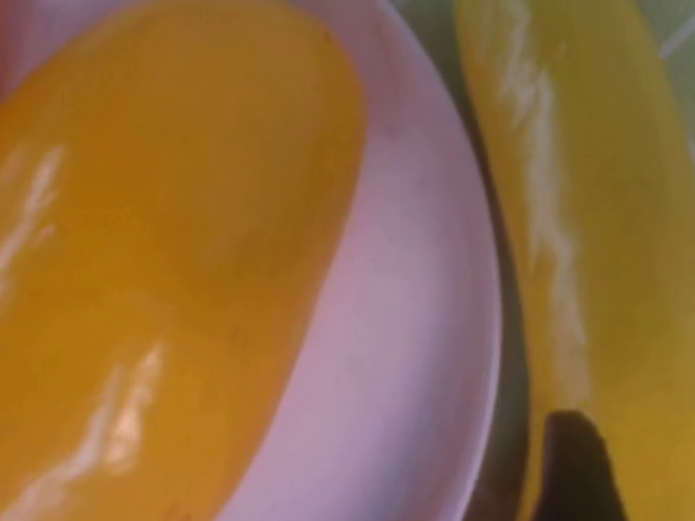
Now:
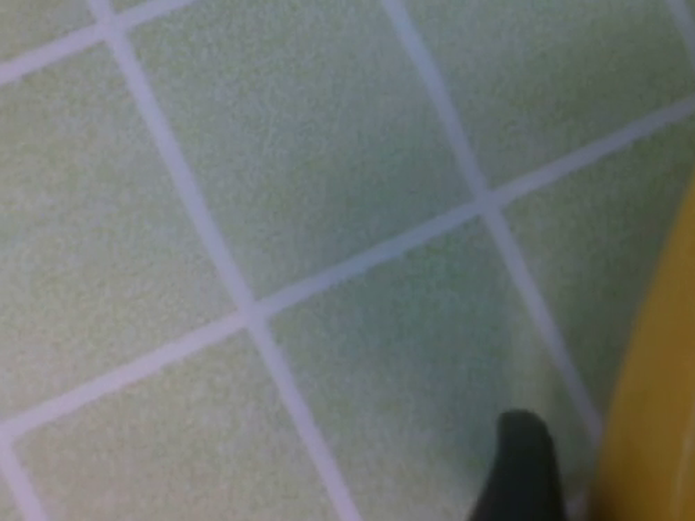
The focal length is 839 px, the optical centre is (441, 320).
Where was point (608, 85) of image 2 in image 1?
out of view
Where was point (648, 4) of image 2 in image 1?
out of view
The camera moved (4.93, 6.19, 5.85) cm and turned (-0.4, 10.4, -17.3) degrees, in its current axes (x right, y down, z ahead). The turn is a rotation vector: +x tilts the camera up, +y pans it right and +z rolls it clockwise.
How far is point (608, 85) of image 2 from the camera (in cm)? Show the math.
In image 1: out of view, so can't triangulate
Depth by eye: about 14.8 cm
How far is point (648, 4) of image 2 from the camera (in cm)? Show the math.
In image 1: out of view, so can't triangulate
Depth by eye: about 15.0 cm
